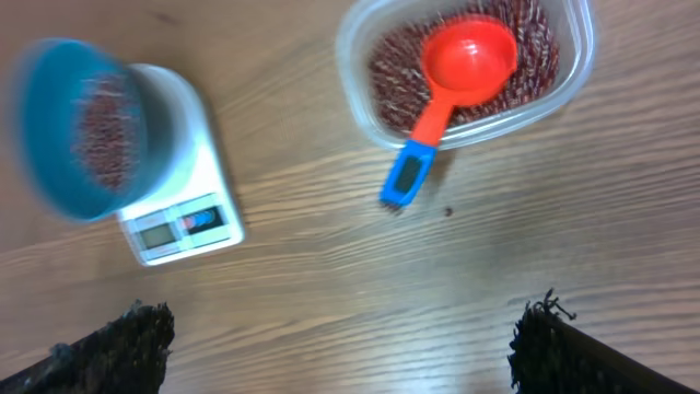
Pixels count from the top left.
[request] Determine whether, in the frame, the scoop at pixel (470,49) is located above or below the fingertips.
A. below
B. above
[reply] B. above
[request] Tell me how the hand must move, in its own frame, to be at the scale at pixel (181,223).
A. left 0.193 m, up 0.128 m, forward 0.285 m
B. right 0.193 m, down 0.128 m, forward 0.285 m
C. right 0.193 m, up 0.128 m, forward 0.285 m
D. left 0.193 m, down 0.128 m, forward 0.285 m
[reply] D. left 0.193 m, down 0.128 m, forward 0.285 m
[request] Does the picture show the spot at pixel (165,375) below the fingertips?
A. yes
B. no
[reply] A. yes
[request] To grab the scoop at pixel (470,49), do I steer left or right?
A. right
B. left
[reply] A. right
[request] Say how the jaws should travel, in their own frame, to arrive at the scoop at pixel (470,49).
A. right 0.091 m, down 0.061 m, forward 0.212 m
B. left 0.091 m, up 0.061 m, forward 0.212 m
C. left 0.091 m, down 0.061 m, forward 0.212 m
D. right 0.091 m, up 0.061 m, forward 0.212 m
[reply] D. right 0.091 m, up 0.061 m, forward 0.212 m
